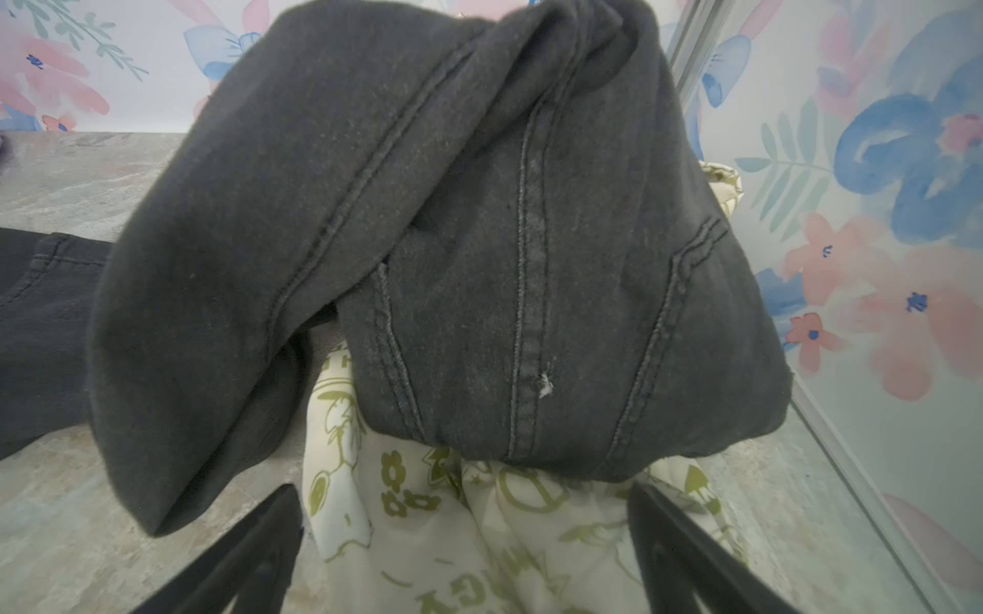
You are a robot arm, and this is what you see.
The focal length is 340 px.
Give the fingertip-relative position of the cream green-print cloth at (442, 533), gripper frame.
0.008 metres to the left, 0.044 metres down, 0.019 metres forward
